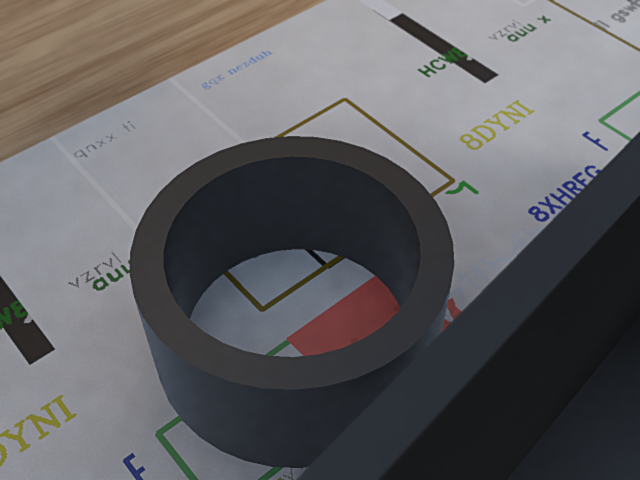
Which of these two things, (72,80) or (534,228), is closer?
(534,228)

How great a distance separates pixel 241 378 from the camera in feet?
0.69

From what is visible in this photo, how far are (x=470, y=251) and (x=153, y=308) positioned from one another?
5.01 inches

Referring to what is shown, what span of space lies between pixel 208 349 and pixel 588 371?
11.8 centimetres

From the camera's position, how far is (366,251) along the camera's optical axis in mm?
287

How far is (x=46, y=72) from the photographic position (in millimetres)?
320

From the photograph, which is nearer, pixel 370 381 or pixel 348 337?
pixel 370 381

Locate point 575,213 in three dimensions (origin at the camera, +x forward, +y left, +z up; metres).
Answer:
(0.151, -0.048, 0.005)

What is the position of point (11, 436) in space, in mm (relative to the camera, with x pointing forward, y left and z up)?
(253, 97, -62)

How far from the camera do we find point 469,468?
17.6cm

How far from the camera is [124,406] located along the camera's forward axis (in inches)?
10.21

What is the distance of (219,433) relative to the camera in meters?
0.24

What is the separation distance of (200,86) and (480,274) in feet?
0.51

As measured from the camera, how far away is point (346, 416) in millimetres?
226

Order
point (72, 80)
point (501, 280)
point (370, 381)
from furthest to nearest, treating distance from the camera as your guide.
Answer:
1. point (72, 80)
2. point (370, 381)
3. point (501, 280)

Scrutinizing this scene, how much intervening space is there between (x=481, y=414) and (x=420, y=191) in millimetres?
112

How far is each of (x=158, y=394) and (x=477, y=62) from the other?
21.2 centimetres

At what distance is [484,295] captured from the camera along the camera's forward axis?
139mm

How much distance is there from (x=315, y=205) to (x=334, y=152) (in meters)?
0.02

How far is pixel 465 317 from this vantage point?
0.14 meters

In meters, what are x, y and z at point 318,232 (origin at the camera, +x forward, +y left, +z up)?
(0.292, 0.001, 0.003)

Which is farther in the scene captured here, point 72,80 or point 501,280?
point 72,80

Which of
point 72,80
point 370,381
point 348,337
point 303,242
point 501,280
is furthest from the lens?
point 72,80
